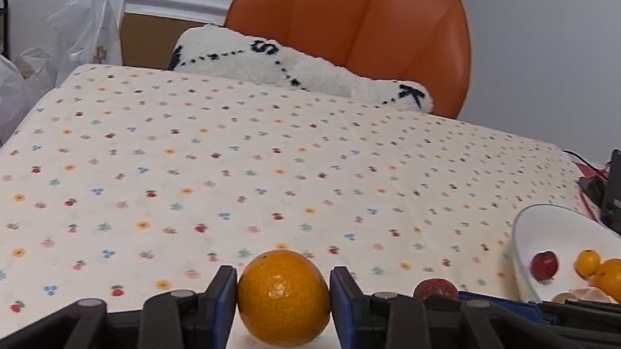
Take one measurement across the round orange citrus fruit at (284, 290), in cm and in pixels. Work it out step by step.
Physical size ≈ 3.6 cm
Edge pixels: (284, 249), (284, 347)
Size in the image = 347 - 249 = 98 px
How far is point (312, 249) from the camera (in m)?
0.280
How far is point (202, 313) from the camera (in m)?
0.108
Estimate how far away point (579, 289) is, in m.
0.301
